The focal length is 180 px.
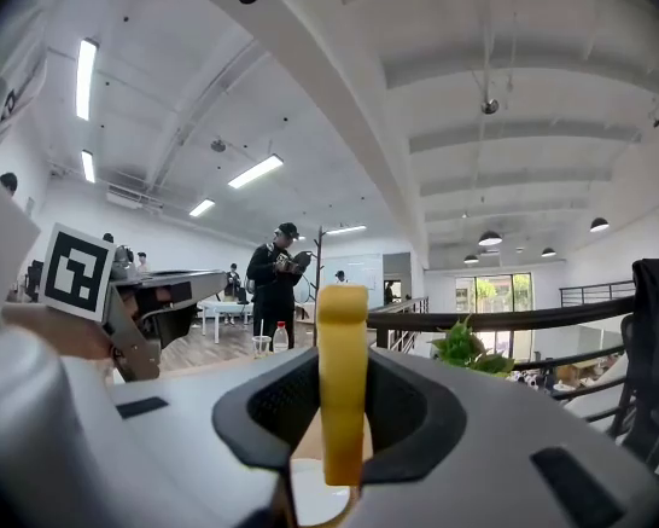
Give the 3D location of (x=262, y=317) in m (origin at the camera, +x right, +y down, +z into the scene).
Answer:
(-0.690, 0.546, 1.798)

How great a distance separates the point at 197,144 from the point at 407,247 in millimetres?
6140

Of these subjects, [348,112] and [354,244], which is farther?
[354,244]

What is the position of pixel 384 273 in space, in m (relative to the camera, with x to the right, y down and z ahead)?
(1.879, 0.337, 6.086)

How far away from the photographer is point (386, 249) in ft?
19.46

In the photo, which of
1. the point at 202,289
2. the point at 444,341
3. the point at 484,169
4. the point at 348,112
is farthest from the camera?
the point at 484,169

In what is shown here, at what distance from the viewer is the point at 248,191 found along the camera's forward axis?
15.322ft

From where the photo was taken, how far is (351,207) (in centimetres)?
550.0

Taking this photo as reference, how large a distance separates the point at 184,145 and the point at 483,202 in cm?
721.9

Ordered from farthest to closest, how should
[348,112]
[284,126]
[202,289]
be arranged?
[284,126]
[348,112]
[202,289]

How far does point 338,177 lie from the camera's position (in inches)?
161.11

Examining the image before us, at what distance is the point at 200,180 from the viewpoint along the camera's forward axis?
3961 millimetres

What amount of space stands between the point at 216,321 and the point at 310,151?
12.836 feet

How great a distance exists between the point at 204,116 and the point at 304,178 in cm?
251.2

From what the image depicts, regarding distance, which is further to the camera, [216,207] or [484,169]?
[216,207]

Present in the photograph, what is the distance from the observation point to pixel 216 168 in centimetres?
359.9

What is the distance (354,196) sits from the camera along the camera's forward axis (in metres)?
4.89

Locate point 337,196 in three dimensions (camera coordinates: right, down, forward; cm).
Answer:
(21.1, -189.9, 493.3)

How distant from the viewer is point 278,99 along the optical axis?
2.10 meters

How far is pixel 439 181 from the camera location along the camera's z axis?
3.84 meters

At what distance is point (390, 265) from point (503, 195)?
159.31 inches

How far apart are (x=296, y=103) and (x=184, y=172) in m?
3.34

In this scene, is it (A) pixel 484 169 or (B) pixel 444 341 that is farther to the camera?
(A) pixel 484 169
